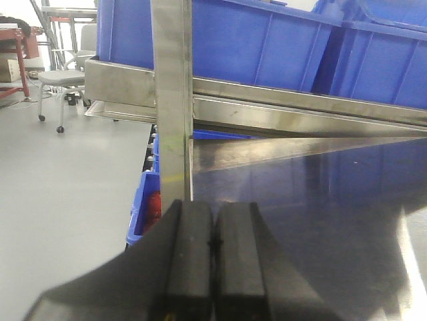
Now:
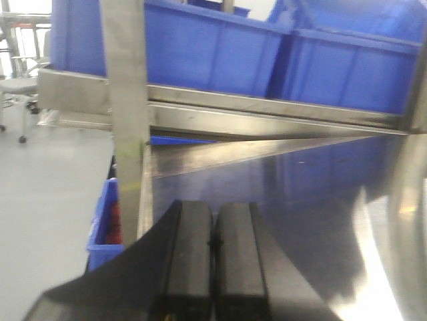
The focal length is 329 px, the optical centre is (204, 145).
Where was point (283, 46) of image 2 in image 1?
[332, 39]
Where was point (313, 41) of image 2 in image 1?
[366, 33]
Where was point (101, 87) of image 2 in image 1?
[147, 79]
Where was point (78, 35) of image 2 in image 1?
[125, 26]
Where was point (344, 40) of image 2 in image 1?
[401, 33]
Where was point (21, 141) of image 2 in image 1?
[58, 131]
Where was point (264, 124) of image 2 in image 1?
[311, 121]
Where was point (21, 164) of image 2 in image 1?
[58, 154]
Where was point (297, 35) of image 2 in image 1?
[348, 28]
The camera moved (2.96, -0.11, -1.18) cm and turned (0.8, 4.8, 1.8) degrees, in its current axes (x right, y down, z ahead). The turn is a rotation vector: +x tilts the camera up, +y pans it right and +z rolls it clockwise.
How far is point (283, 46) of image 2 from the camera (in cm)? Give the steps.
Match in image 1: (332, 39)
Lens distortion: small
With the camera's turn undone = (332, 39) rotated by (-0.8, -4.8, -1.8) degrees = (298, 44)
Disparity in x = 298 - 283 = 15 px
Pixels from centre = 298 - 204 = 94 px
Depth = (focal length × move right - pixels from centre × move ahead) / disparity = (329 × 2.96 - 94 × (-1.18)) / 15 = (973.84 - (-110.92)) / 15 = 1084.76 / 15 = 72.3 cm
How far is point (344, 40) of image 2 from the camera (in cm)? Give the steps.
Match in image 1: (401, 33)
Lens distortion: small
With the camera's turn undone = (401, 33) rotated by (-0.8, -4.8, -1.8) degrees = (361, 37)
Disparity in x = 361 - 344 = 17 px
Pixels from centre = 361 - 204 = 157 px
Depth = (focal length × move right - pixels from centre × move ahead) / disparity = (329 × 2.96 - 157 × (-1.18)) / 17 = (973.84 - (-185.26)) / 17 = 1159.1 / 17 = 68.2 cm
